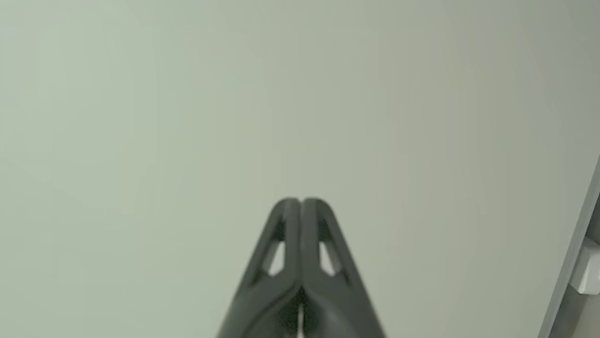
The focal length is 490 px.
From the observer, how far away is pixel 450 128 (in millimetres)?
739

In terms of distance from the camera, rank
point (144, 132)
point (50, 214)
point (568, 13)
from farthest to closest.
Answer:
point (50, 214) > point (144, 132) > point (568, 13)

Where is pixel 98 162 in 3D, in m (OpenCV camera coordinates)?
(-0.332, -0.011, 0.793)

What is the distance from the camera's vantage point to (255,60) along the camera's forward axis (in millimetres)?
705

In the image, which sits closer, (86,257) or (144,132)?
(144,132)

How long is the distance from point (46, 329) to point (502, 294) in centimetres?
92.0

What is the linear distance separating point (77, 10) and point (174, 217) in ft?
1.176

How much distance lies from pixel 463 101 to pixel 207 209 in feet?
1.485

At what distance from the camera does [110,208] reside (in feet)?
2.736

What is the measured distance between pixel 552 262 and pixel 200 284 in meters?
0.648

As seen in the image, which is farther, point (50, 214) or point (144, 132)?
point (50, 214)

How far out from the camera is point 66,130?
767 mm

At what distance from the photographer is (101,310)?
3.127 ft

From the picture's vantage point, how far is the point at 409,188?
79.1cm

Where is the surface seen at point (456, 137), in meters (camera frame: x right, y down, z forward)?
(0.241, -0.050, 0.744)

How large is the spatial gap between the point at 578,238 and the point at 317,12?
1.927ft

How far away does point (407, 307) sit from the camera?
0.915 m

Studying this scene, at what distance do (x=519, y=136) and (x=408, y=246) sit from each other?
0.263m

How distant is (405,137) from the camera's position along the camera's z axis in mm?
749

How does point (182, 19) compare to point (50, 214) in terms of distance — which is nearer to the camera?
point (182, 19)

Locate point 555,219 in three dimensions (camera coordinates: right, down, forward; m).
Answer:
(0.434, 0.086, 0.806)

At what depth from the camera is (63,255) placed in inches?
35.04

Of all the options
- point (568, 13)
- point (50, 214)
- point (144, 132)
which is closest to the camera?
point (568, 13)
